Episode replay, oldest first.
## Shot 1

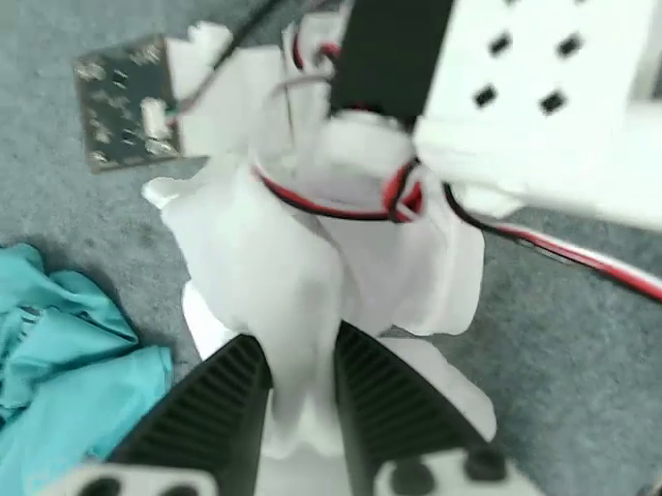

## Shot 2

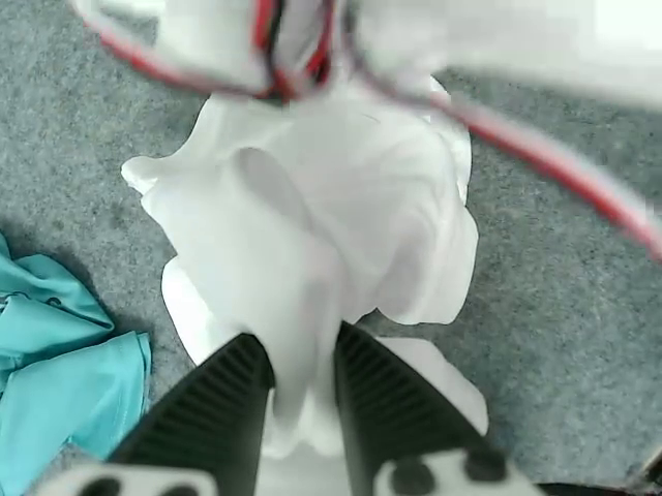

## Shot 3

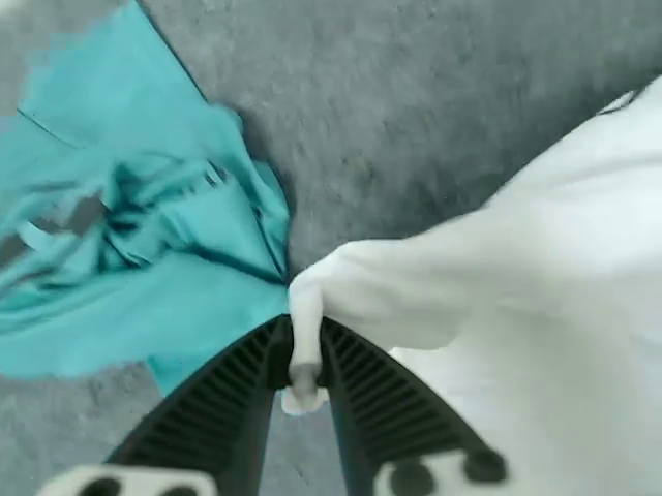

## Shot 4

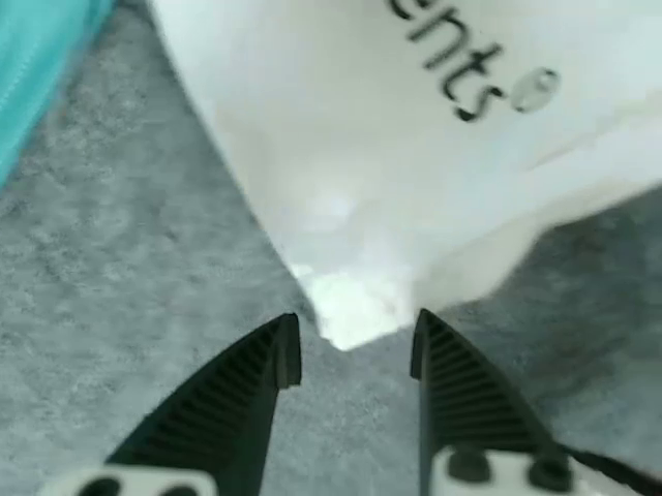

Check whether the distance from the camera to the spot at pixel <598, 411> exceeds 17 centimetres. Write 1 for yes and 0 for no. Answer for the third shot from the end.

1

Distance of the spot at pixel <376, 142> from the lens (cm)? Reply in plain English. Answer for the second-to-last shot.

Estimated at 21.7 centimetres.

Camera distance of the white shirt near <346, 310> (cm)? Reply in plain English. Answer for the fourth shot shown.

Somewhere near 16.9 centimetres.

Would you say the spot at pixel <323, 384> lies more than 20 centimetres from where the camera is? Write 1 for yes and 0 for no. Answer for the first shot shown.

0

